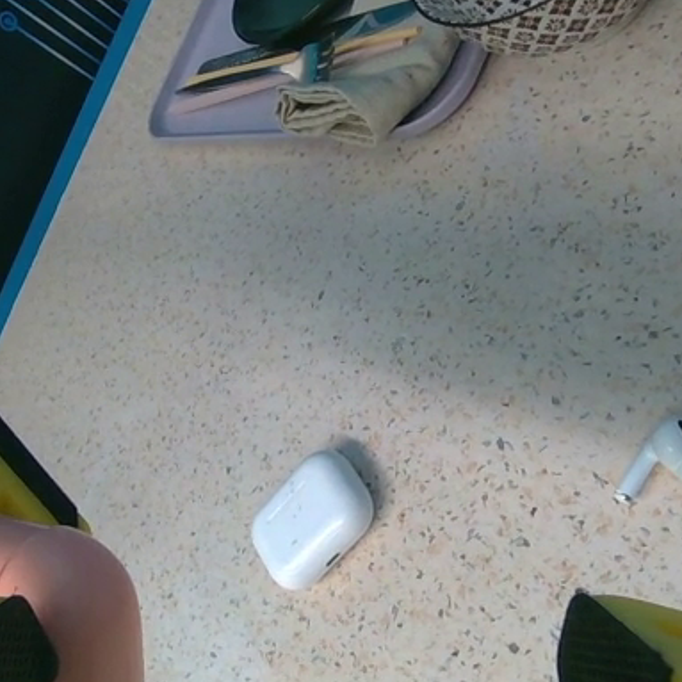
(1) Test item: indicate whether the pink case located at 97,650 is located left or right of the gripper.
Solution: I'm going with left.
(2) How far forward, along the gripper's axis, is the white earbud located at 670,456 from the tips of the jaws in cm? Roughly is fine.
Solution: 12 cm from the fingertips.
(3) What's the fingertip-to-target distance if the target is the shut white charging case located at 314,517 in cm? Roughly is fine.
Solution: About 21 cm.
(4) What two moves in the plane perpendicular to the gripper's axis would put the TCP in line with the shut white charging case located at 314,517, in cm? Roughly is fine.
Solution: The gripper should go 1 cm right and 11 cm down.
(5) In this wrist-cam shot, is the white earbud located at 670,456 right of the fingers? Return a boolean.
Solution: true
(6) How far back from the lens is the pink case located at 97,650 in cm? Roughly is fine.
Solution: It's roughly 10 cm from the lens.
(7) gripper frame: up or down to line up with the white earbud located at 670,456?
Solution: To aim directly at the white earbud located at 670,456, the end effector must shift, in its own frame, down.
